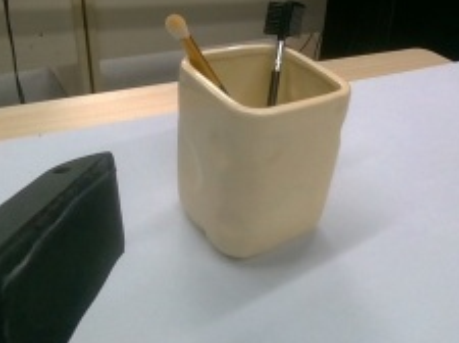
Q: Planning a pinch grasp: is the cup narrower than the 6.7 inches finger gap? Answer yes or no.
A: yes
